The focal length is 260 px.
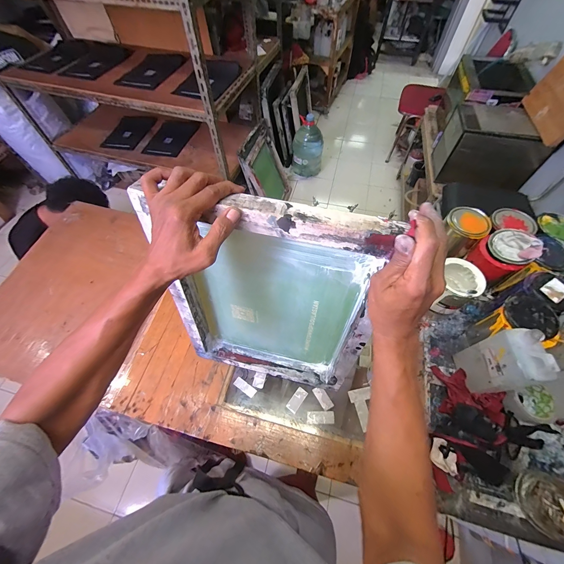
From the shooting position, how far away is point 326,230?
300 mm

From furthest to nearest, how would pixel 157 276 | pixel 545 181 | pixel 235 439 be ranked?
pixel 545 181, pixel 235 439, pixel 157 276

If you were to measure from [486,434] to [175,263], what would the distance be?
70.4 centimetres

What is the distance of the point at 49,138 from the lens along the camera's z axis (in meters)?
1.646

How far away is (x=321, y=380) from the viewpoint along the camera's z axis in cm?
60.4

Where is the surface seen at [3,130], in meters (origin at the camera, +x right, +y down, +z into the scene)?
(-1.521, -0.827, 1.407)

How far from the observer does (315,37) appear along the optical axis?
2.077 metres

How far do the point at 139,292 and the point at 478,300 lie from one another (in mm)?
836

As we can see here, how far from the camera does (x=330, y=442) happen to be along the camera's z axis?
570 mm

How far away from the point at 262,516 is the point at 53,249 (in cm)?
88.6

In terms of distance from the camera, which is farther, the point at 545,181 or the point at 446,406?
the point at 545,181

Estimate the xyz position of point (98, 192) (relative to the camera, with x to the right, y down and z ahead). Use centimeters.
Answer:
(-84.3, -41.1, 118.9)

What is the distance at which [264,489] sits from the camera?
47.2 centimetres

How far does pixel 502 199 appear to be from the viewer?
117.2cm

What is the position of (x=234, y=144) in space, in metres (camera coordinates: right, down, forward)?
(-0.302, -0.866, 1.627)

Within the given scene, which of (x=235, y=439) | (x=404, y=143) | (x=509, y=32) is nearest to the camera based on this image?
(x=235, y=439)

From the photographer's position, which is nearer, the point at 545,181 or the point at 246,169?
the point at 545,181

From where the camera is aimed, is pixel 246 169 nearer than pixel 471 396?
No

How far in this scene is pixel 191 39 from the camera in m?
0.980

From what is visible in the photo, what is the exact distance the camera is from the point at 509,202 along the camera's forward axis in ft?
3.785

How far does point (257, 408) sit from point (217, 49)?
1.913m

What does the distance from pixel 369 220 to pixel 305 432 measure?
49.8cm

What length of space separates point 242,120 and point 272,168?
37.0cm
